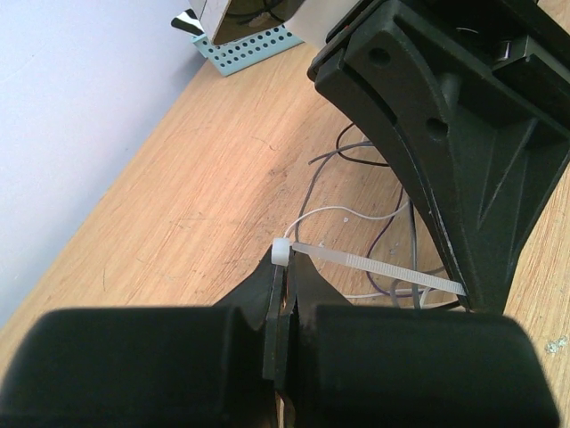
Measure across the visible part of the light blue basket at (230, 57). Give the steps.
True span ≈ 15.2 cm
Edges: (205, 56), (294, 45)
Span in pixels = √((294 - 205)² + (56 - 45)²) = 90 px
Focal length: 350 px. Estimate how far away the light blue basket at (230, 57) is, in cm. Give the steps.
Depth = focal length · true span / span in pixels = 350 · 15.2 / 90 = 59.1 cm
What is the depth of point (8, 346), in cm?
47.3
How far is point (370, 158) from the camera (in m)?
0.33
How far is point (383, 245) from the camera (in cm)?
27.5
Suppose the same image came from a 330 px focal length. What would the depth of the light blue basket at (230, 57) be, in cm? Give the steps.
Depth = focal length · true span / span in pixels = 330 · 15.2 / 90 = 55.7 cm
